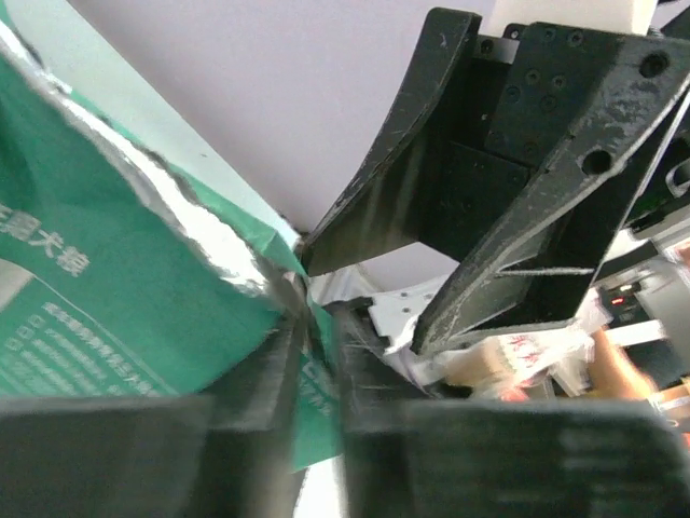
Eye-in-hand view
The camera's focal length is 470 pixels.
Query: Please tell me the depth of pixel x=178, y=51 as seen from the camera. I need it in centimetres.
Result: ~71.3 centimetres
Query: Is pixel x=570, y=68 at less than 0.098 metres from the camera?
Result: no
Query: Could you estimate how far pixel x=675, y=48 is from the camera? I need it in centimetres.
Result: ~14.3 centimetres
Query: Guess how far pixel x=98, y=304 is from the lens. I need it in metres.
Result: ~0.143 metres
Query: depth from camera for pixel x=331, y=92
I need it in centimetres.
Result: ~69.9 centimetres
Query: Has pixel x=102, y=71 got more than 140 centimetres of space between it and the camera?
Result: no
